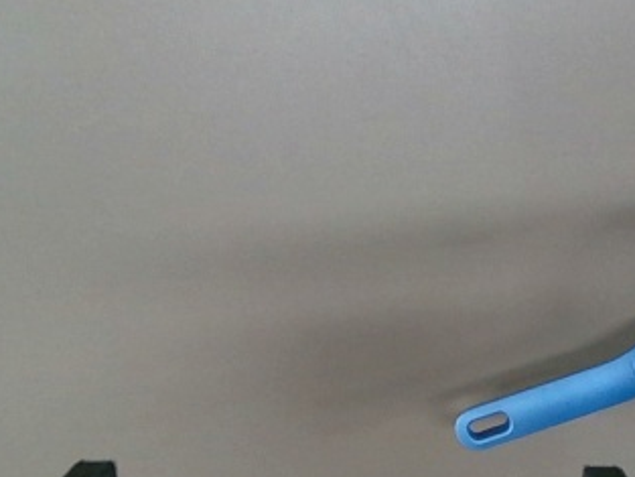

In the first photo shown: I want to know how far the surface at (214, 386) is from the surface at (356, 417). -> 11.3 cm
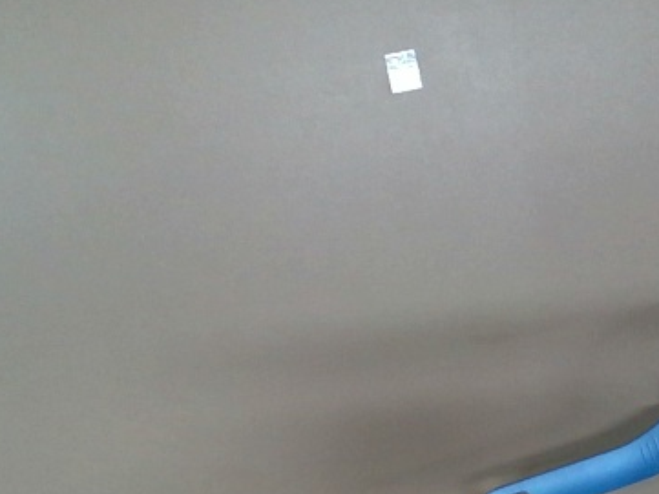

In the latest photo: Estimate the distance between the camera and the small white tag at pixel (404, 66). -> 56.3 cm
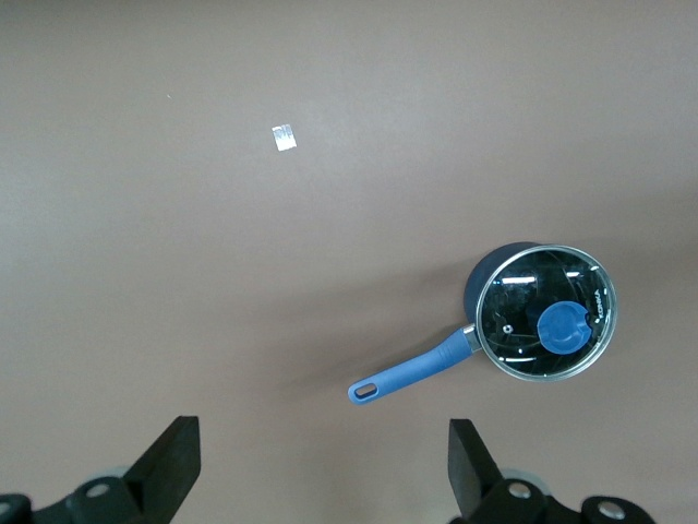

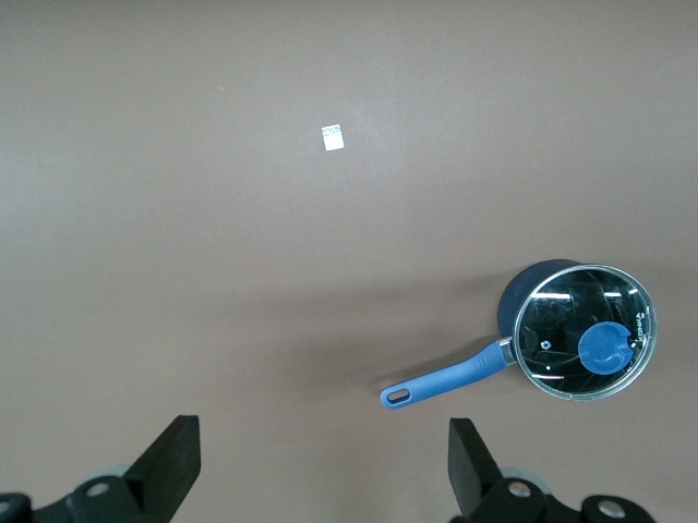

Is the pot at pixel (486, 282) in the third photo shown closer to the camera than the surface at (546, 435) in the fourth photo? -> Yep
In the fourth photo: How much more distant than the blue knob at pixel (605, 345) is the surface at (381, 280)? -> 12.5 cm
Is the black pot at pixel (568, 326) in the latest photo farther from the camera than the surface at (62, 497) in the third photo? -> Nope
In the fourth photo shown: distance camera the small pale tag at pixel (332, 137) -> 55.8 cm
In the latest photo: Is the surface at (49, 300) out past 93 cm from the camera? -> Nope
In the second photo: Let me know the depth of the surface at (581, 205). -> 54.9 cm
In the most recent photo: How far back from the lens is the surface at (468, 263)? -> 57.9 cm
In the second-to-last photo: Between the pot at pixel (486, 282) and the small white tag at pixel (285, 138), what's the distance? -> 31.4 cm
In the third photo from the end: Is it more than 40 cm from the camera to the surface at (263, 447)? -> Yep
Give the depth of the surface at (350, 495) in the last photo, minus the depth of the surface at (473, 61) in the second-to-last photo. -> 9.8 cm
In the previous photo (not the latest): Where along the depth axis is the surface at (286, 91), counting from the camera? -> 54.7 cm
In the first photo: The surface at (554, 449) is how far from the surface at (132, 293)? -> 34.9 cm
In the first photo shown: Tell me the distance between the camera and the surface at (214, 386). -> 63.4 cm
